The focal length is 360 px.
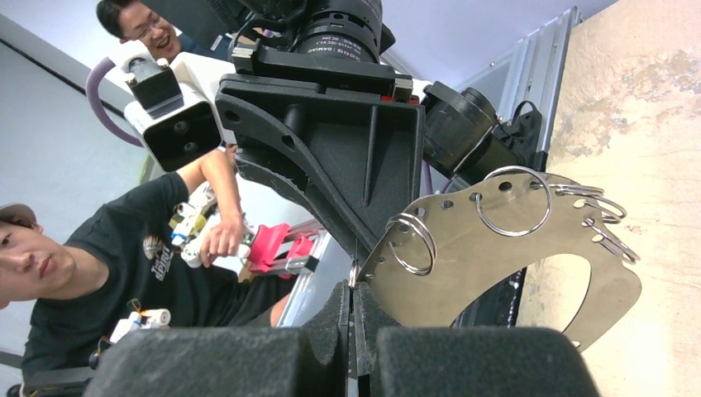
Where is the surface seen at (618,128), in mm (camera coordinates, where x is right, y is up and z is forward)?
(263, 75, 356)

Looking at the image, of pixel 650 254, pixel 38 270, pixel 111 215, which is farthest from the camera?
pixel 111 215

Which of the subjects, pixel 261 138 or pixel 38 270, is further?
pixel 38 270

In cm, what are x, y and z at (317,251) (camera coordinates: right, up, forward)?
(-9.2, -11.4, 84.6)

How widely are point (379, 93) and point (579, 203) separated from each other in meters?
0.10

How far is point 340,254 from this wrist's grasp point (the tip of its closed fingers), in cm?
58.6

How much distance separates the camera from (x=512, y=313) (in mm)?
342

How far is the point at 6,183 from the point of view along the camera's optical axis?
195.2cm

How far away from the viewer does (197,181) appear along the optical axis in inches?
45.40

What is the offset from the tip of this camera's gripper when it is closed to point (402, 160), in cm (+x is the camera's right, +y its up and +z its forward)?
(2.4, 4.7, 2.6)

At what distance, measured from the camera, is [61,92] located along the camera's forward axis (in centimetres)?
214.8

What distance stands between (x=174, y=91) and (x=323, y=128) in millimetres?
88

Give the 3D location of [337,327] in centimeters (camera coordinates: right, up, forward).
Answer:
(-0.4, -2.8, 8.1)

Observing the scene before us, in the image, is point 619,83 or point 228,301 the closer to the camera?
point 619,83

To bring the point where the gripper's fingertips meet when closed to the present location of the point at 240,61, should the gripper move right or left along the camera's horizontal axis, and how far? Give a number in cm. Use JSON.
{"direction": "left", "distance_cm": 5.4}

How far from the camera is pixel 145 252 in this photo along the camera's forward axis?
1020 mm

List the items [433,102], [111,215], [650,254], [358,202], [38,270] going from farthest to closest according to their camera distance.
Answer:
[111,215], [38,270], [433,102], [650,254], [358,202]

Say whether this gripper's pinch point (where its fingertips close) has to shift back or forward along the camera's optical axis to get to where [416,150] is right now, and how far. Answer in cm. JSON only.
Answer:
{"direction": "forward", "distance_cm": 2.1}

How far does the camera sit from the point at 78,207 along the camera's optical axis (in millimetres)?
2163

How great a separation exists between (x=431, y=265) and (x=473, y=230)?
0.02 meters

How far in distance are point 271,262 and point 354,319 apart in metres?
0.96

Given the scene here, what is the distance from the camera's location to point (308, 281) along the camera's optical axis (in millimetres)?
797

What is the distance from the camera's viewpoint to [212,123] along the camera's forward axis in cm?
21.7

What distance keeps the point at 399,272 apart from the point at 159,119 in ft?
0.50

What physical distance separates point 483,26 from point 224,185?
2.589 feet

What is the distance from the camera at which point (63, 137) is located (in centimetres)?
214.7

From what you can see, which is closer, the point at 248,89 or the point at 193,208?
the point at 248,89
